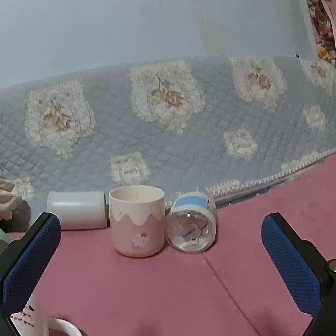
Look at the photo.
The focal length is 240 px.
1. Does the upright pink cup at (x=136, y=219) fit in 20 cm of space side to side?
yes
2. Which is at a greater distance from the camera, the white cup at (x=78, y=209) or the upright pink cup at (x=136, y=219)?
the white cup
